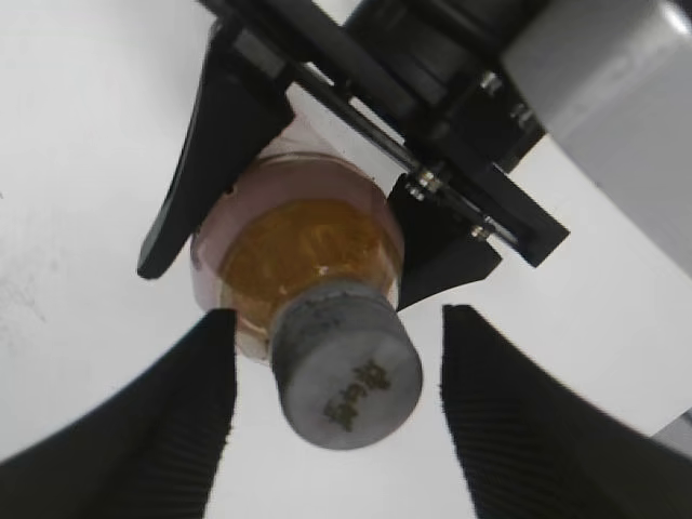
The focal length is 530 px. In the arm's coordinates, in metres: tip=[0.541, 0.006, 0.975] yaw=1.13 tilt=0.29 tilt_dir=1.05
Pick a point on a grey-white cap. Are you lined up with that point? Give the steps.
Grey-white cap: pixel (346, 363)
Spot straight below the gripper: (343, 350)
Offset right in the image ≈ -0.006 m
Offset up in the image ≈ 0.013 m (as if seen from straight overhead; perspective puts the point's pixel below the landing spot)
Image right, in the arm's axes = (cos(yaw), sin(yaw)) = (cos(1.13), sin(1.13)) = (0.427, 0.904)
Image up, in the arm's axes = (-sin(yaw), cos(yaw)) = (-0.904, 0.427)
Move = offset right × image right + offset up × image up = -0.006 × (0.427, 0.904) + 0.013 × (-0.904, 0.427) = (-0.014, 0.000) m
Goal = tip + move = (0.541, 0.006) + (-0.014, 0.000) = (0.527, 0.006) m
Length of the move = √((-0.014)² + 0.000²) = 0.014 m
Lined up (within 0.02 m)? 0.014 < 0.02, so yes
